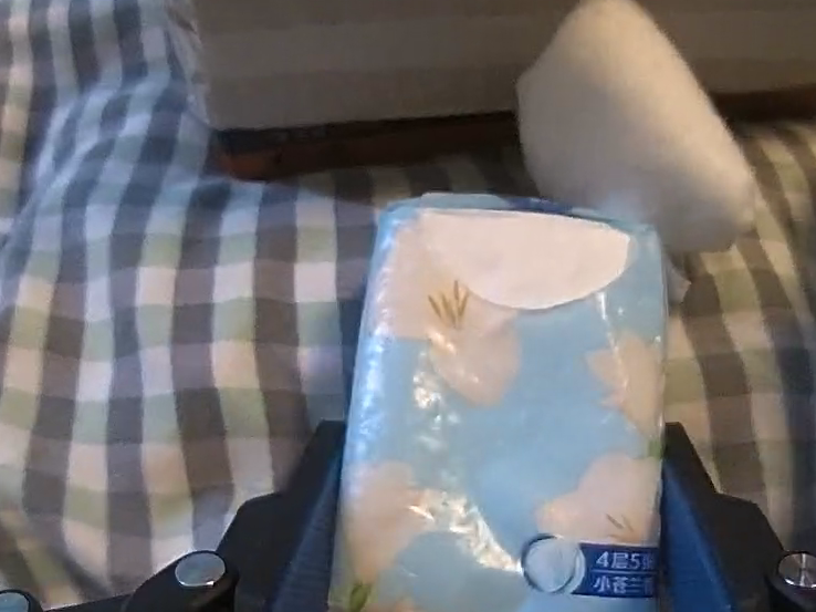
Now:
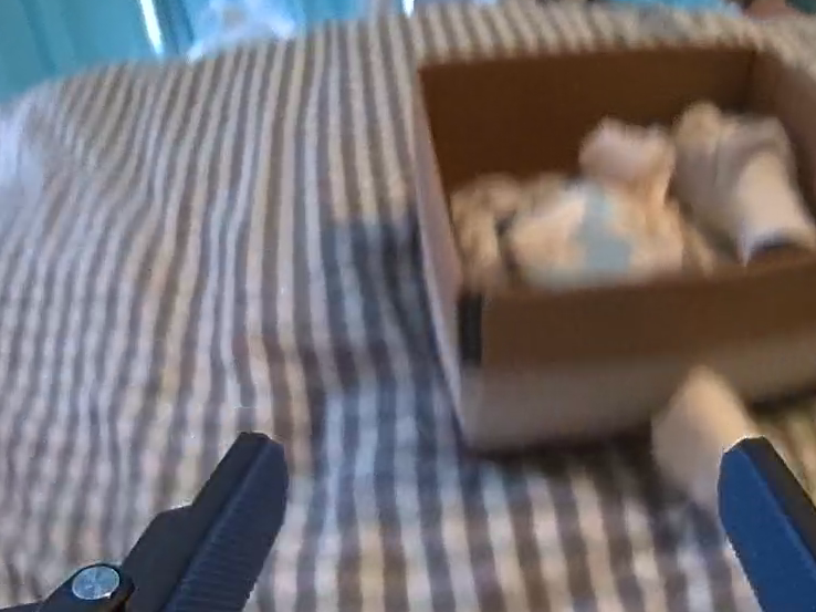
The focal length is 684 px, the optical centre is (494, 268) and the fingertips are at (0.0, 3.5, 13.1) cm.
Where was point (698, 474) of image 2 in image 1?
[604, 178]
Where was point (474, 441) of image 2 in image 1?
[210, 122]
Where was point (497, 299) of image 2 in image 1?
out of view
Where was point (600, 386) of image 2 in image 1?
[424, 7]
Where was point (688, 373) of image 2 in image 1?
out of view
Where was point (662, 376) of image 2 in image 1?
out of view
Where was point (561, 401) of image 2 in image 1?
[347, 33]
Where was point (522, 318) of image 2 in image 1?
out of view
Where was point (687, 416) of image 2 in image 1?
[583, 61]
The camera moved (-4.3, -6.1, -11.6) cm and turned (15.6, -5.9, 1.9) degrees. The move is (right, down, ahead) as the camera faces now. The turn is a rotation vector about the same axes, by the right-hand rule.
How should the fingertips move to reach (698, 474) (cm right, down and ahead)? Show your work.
Same point in image 1: (604, 178)
Lens distortion: too large to triangulate
Estimated depth ≈ 24.2 cm
Right of the camera ≈ 7.7 cm
Down from the camera ≈ 7.8 cm
From the fingertips = (right, down, depth) − fingertips = (7.7, 7.8, 24.2) − (0.0, 3.5, 13.1) = (7.7, 4.3, 11.1) cm
Between the fingers? no
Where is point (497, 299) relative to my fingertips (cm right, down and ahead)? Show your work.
Same point in image 1: out of view, so can't triangulate
Estimated depth ≈ 22.0 cm
Right of the camera = (x − centre x) × depth / focal length = (497 − 494) × 22.0 / 684 = 0.1 cm
Down from the camera = (y − centre y) × depth / focal length = (299 − 268) × 22.0 / 684 = 1.0 cm
From the fingertips = (right, down, depth) − fingertips = (0.1, 1.0, 22.0) − (0.0, 3.5, 13.1) = (0.1, -2.5, 8.9) cm
Between the fingers? no
